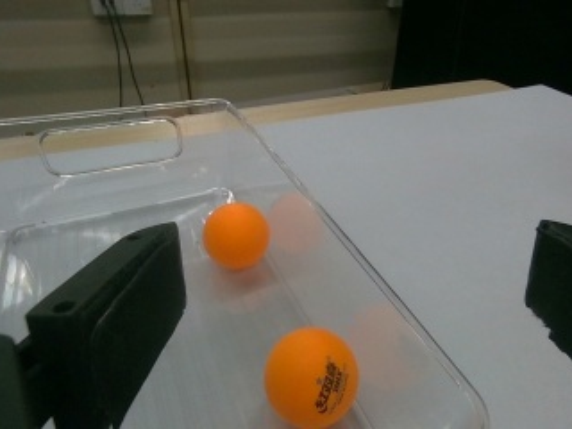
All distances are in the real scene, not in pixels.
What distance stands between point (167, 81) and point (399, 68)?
0.854 meters

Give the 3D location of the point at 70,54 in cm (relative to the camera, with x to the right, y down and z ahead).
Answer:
(-65.9, -49.2, 123.2)

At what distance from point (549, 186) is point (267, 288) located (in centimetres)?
29.0

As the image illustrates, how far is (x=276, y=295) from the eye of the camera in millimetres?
232

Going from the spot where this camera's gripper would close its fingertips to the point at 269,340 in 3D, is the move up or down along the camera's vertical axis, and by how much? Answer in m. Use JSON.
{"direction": "down", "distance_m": 0.061}

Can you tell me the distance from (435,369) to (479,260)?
0.172 metres

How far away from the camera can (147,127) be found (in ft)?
0.879

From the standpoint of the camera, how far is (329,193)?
1.060ft

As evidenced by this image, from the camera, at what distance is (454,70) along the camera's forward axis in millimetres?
1249

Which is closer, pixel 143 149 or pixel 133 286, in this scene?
pixel 133 286

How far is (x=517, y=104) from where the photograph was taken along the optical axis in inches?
20.50

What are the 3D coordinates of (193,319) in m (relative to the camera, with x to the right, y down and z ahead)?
(-0.050, 0.058, 0.218)

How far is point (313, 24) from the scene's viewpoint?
1.516m

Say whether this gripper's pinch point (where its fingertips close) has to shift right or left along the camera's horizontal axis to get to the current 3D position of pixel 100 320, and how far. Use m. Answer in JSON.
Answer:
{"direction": "left", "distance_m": 0.048}

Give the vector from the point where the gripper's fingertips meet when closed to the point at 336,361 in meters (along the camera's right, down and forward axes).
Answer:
(0.001, 0.052, 0.041)

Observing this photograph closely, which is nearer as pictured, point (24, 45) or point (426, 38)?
point (24, 45)

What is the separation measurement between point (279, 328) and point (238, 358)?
0.028m

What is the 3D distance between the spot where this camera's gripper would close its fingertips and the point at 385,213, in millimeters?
201

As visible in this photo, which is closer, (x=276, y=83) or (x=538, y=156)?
(x=538, y=156)

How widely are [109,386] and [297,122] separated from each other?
0.394m

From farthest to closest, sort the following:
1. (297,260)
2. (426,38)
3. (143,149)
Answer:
(426,38) → (143,149) → (297,260)

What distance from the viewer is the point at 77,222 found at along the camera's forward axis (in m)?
0.283

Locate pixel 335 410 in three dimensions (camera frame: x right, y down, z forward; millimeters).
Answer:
(19, 77, 150)

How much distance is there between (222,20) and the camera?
1.372m

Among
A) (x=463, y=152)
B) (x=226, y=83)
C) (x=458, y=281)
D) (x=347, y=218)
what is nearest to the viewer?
(x=458, y=281)

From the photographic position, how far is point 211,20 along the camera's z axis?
135.7 centimetres

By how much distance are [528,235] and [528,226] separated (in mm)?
12
